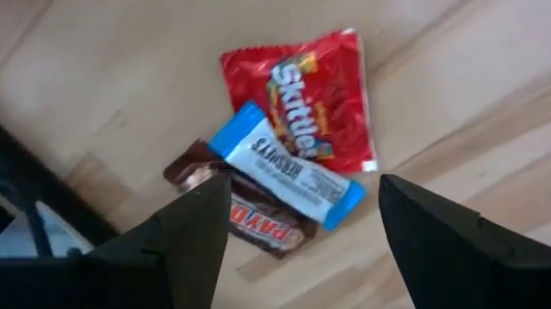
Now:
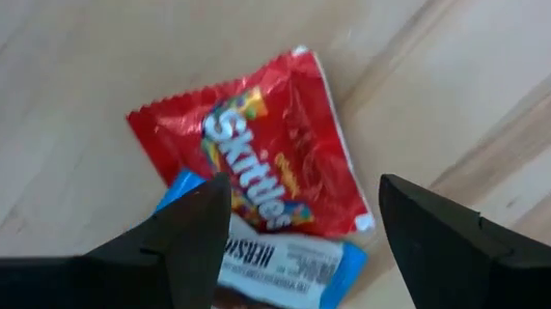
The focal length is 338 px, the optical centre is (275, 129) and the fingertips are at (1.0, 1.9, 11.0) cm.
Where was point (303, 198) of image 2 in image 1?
[329, 138]
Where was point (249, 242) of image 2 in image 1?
[287, 158]
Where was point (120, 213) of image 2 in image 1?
[196, 124]
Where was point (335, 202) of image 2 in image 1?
[351, 147]
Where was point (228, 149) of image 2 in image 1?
[285, 92]
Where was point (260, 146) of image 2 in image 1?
[307, 94]
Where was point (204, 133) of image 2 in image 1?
[270, 77]
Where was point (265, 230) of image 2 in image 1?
[297, 156]
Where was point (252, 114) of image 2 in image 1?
[306, 70]
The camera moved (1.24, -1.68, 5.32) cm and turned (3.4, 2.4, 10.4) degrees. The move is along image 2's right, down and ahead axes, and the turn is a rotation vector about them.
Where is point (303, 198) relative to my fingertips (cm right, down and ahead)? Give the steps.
In image 1: (329, 138)
Lens distortion: small
Without the rotation = (329, 138) rotated by (-3.4, -2.4, -10.4) degrees = (317, 149)
Parallax in y = 149 - 198 = -49 px
Pixels from centre = 149 - 129 = 20 px
Depth = (focal length * move down - pixels from centre * move ahead) / parallax = (338 * (-1.68) - 20 * 5.32) / (-49) = (-567.84 - 106.4) / (-49) = -674.24 / (-49) = 13.8 cm
Right of the camera = (x - centre x) * depth / focal length = (303 - 275) * 13.8 / 338 = 1.1 cm
Down from the camera = (y - centre y) * depth / focal length = (198 - 129) * 13.8 / 338 = 2.8 cm
From the fingertips = (right, down, depth) - fingertips = (1.1, 2.8, 13.8) - (1.0, 1.9, 11.0) = (0.1, 0.9, 2.8) cm
Between the fingers? no
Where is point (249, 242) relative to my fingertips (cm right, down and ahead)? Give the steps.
In image 1: (287, 158)
Lens distortion: small
Without the rotation = (287, 158) rotated by (-3.4, -2.4, -10.4) degrees = (280, 177)
Parallax in y = 177 - 242 = -65 px
Pixels from centre = 177 - 129 = 48 px
Depth = (focal length * move down - pixels from centre * move ahead) / parallax = (338 * (-1.68) - 48 * 5.32) / (-65) = (-567.84 - 255.36) / (-65) = -823.2 / (-65) = 12.7 cm
Right of the camera = (x - centre x) * depth / focal length = (249 - 275) * 12.7 / 338 = -1.0 cm
Down from the camera = (y - centre y) * depth / focal length = (242 - 129) * 12.7 / 338 = 4.2 cm
From the fingertips = (right, down, depth) - fingertips = (-1.0, 4.2, 12.7) - (1.0, 1.9, 11.0) = (-2.0, 2.3, 1.7) cm
Between the fingers? no
